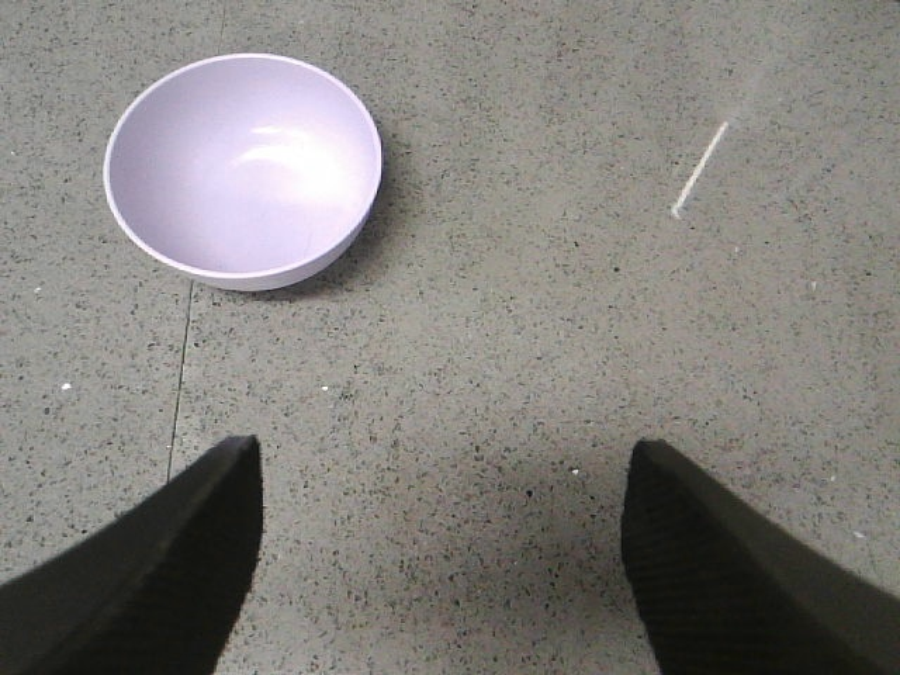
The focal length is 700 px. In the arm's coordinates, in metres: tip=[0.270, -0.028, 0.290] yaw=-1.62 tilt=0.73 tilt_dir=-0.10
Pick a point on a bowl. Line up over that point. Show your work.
Bowl: pixel (242, 165)
Spot straight below the gripper: (415, 544)
Offset right in the image ~ -0.104 m
Offset up in the image ~ 0.203 m
Image right, in the arm's axes = (cos(yaw), sin(yaw)) = (cos(-1.62), sin(-1.62)) = (-0.049, -0.999)
Image up, in the arm's axes = (-sin(yaw), cos(yaw)) = (0.999, -0.049)
Move = offset right * image right + offset up * image up = -0.104 * (-0.049, -0.999) + 0.203 * (0.999, -0.049) = (0.208, 0.094) m
New position = tip + move = (0.270, -0.028) + (0.208, 0.094) = (0.478, 0.066) m
Length of the move = sqrt(0.208**2 + 0.094**2) = 0.228 m
Lined up before moving (within 0.02 m)? 0.228 >= 0.02, so no
